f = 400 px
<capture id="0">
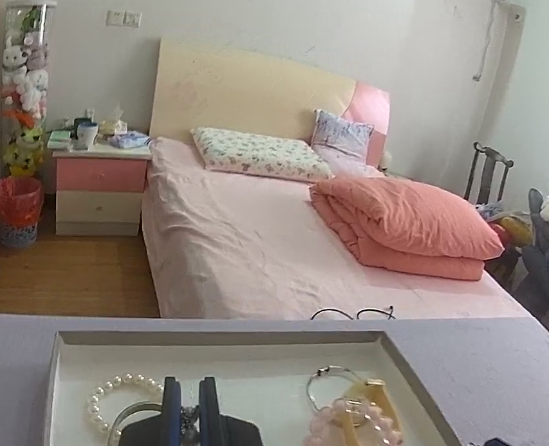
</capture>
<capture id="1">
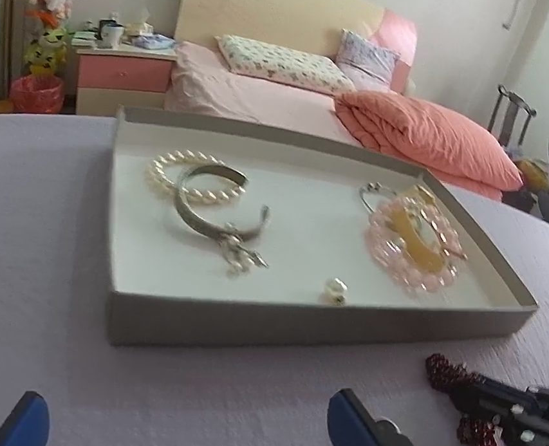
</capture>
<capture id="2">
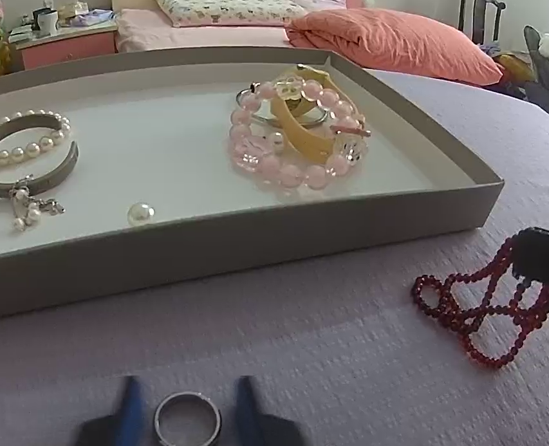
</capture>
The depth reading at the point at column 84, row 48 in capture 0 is 175 cm.
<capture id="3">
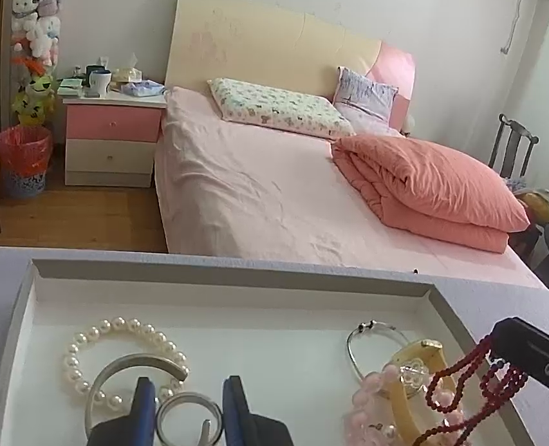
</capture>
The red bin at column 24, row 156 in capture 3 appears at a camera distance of 144 cm.
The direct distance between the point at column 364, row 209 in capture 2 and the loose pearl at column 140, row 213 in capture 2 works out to 10 cm.
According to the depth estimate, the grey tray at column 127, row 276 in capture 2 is 14 cm from the camera.
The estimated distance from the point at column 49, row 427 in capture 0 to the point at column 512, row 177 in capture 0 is 331 cm.
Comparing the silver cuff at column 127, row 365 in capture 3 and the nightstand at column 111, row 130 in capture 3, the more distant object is the nightstand.
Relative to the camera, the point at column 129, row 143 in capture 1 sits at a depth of 30 cm.
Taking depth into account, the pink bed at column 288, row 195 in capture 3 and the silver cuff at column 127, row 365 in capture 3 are 106 cm apart.
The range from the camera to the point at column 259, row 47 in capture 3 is 199 cm.
